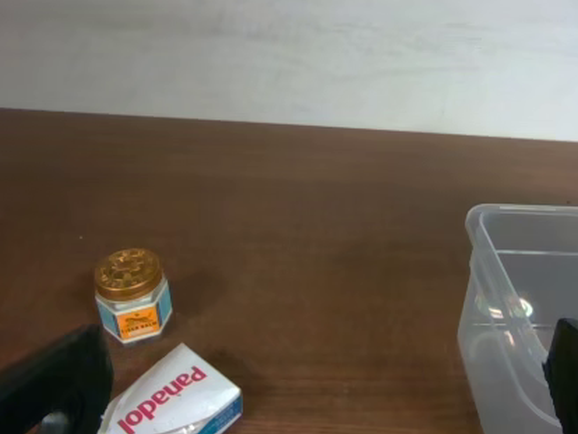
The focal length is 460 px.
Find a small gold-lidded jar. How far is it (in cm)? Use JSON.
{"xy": [129, 275], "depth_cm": 27.6}
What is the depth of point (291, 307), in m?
0.33
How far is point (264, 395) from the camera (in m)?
0.27
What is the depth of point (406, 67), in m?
0.59
